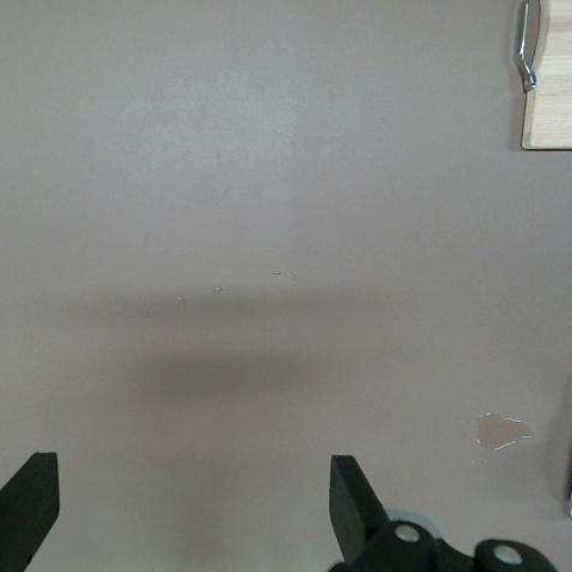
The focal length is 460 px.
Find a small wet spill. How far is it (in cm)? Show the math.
Position in the image: (501, 431)
Edges: (476, 437), (521, 420)
Size in the image = √((521 - 476)² + (437 - 420)²) = 48 px
Real size ≈ 5.8 cm
Distance from the camera = focal length × real size / size in the image = 460 × 5.8 / 48 = 55.6 cm
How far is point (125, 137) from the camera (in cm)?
51.0
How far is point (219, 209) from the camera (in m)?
0.524
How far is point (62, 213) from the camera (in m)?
0.528
